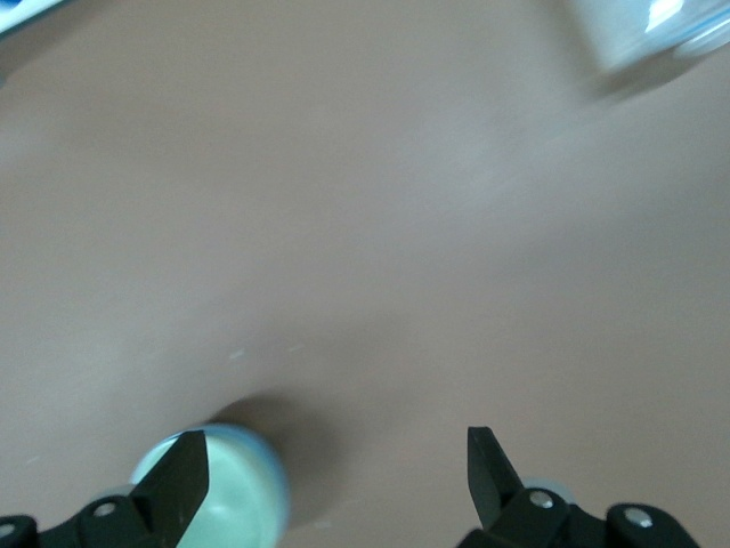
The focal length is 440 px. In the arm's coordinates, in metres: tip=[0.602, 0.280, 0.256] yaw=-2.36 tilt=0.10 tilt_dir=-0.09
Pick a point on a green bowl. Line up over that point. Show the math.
Green bowl: pixel (221, 508)
Spot straight below the gripper: (371, 328)
Offset right in the image ~ -0.121 m
Offset up in the image ~ -0.138 m
Image right, in the arm's axes = (cos(yaw), sin(yaw)) = (cos(-2.36), sin(-2.36)) = (-0.710, -0.704)
Image up, in the arm's axes = (-sin(yaw), cos(yaw)) = (0.704, -0.710)
Move = offset right * image right + offset up * image up = -0.121 * (-0.710, -0.704) + (-0.138) * (0.704, -0.710) = (-0.011, 0.183) m
Target = tip + move = (0.602, 0.280) + (-0.011, 0.183) = (0.591, 0.463) m
Length of the move = sqrt((-0.011)**2 + 0.183**2) = 0.183 m
Lined up before moving (within 0.02 m)? 0.183 >= 0.02, so no
